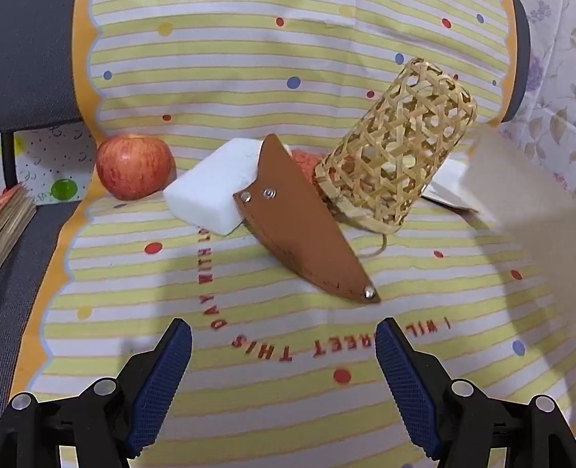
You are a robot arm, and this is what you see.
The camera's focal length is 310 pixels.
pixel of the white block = x=208, y=192
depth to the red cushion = Not in this picture.
